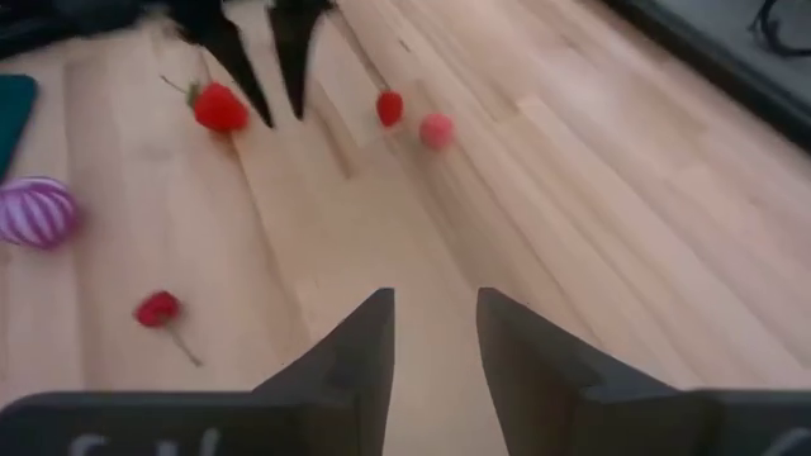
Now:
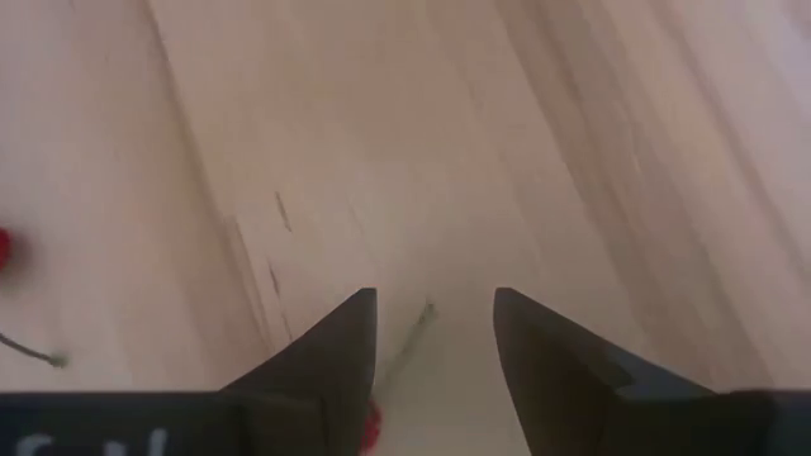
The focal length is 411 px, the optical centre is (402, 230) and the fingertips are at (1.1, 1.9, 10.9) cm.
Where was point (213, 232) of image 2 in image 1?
[283, 296]
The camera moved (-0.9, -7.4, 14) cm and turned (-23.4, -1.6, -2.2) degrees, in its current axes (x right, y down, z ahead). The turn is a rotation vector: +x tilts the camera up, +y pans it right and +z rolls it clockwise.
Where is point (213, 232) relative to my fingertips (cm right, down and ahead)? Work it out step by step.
Same point in image 1: (283, 296)
Lens distortion: small
Corrected for the turn = (283, 296) rotated by (23.4, 1.6, 2.2) degrees = (294, 121)
Disparity in y = 121 - 232 = -111 px
Pixels from centre = 121 - 230 = -109 px
Depth = (focal length * move down - pixels from centre * move ahead) / disparity = (411 * (-7.4) - (-109) * 14) / (-111) = (-3041.4 - (-1526)) / (-111) = -1515.4 / (-111) = 13.7 cm
Right of the camera = (x - centre x) * depth / focal length = (213 - 402) * 13.7 / 411 = -6.3 cm
Down from the camera = (y - centre y) * depth / focal length = (232 - 230) * 13.7 / 411 = 0.1 cm
Offset = (right, down, depth) - fingertips = (-6.3, 0.1, 13.7) - (1.1, 1.9, 10.9) = (-7.4, -1.8, 2.8) cm
Is that point where the fingertips would close? no
